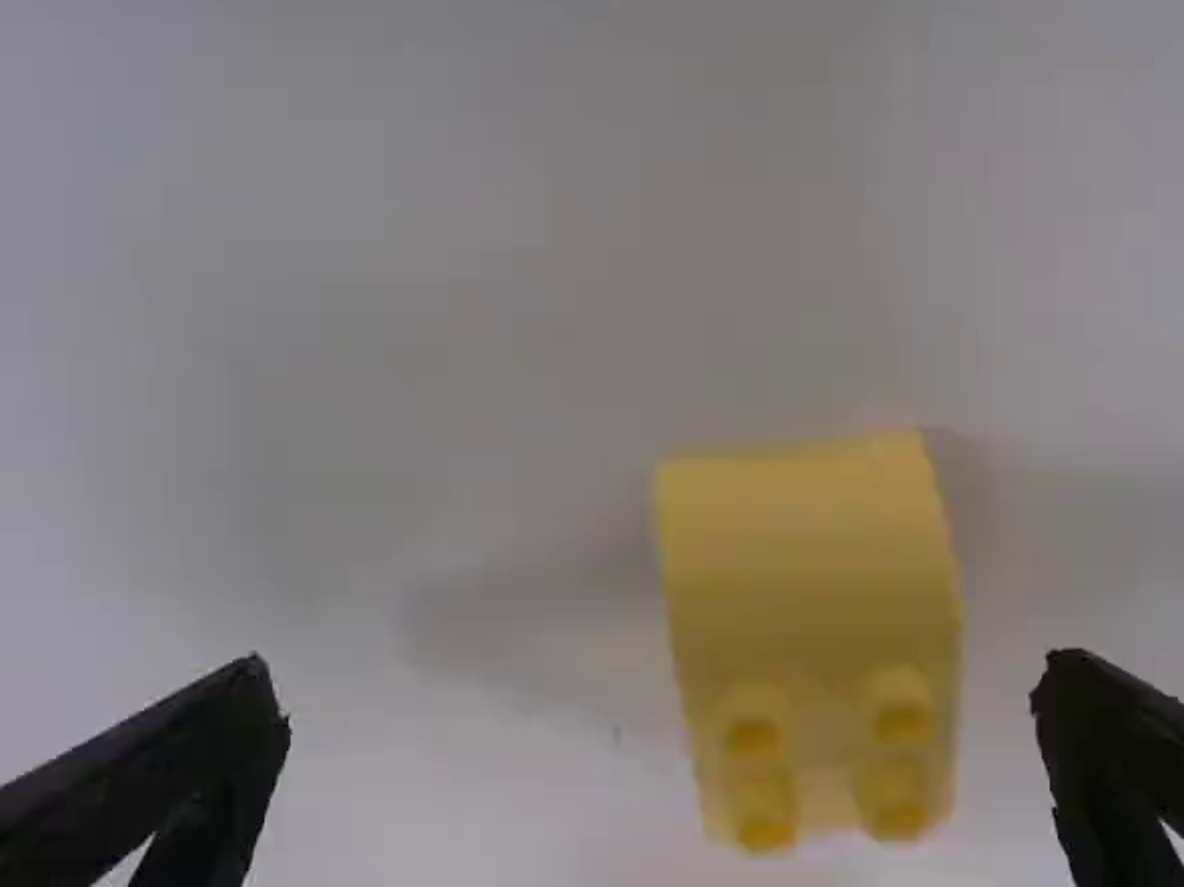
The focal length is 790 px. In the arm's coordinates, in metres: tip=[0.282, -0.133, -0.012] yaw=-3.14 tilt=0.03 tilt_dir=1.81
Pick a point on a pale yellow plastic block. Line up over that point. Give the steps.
Pale yellow plastic block: at (794, 755)
Going straight down, the gripper lands at: (660, 582)
Error right in the image ≈ 0.014 m
Error up in the image ≈ 0.001 m
Image right, in the arm's axes = (cos(yaw), sin(yaw)) = (cos(-3.14), sin(-3.14)) = (-1.000, -0.002)
Image up, in the arm's axes = (-sin(yaw), cos(yaw)) = (0.002, -1.000)
Move = error right × image right + error up × image up = 0.014 × (-1.000, -0.002) + 0.001 × (0.002, -1.000) = (-0.014, -0.001) m
Target = tip + move = (0.282, -0.133) + (-0.014, -0.001) = (0.268, -0.134) m
Distance to move = √((-0.014)² + (-0.001)²) = 0.014 m
Lined up before moving (within 0.02 m)? 0.014 < 0.02, so yes
